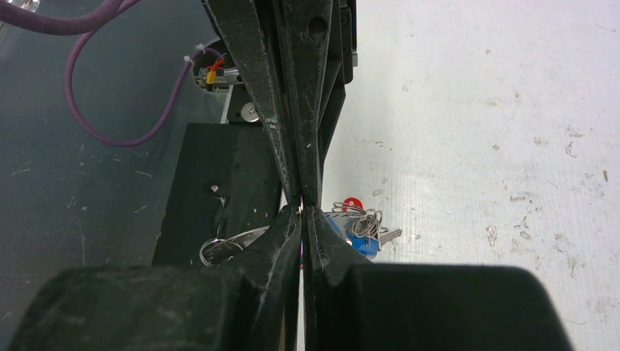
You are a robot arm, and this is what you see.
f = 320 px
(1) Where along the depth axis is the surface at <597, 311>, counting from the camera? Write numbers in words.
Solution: Twenty-nine centimetres.
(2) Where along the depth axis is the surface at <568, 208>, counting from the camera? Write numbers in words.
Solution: Thirty-three centimetres.
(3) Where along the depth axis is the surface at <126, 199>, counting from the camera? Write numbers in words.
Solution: Thirty-nine centimetres.
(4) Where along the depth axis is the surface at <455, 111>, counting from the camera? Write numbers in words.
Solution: Thirty-eight centimetres.
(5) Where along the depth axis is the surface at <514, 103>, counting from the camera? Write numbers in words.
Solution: Thirty-seven centimetres.
